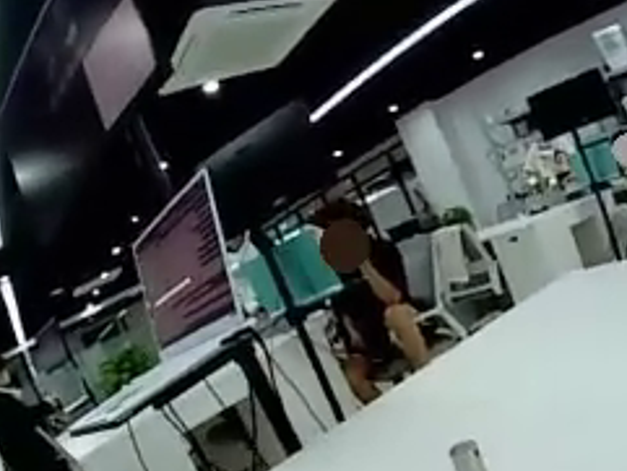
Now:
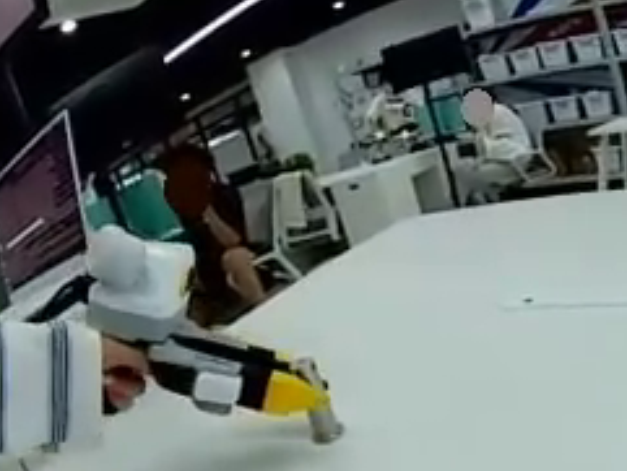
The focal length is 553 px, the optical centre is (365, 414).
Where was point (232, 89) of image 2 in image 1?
[384, 145]
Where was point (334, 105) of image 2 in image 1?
[487, 156]
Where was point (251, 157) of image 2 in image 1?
[409, 212]
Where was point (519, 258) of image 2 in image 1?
out of view
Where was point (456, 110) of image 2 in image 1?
[608, 156]
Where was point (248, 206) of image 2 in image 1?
[408, 262]
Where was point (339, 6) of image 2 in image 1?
[478, 55]
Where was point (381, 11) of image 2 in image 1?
[521, 58]
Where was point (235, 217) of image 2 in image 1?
[395, 272]
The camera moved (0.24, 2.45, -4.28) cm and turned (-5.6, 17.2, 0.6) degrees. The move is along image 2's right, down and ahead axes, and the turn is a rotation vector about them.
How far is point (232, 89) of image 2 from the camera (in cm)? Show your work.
In image 1: (384, 145)
Lens distortion: too large to triangulate
Depth by eye ≈ 530.0 cm
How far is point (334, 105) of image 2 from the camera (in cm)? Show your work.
In image 1: (487, 156)
Lens distortion: too large to triangulate
Depth by eye ≈ 542.5 cm
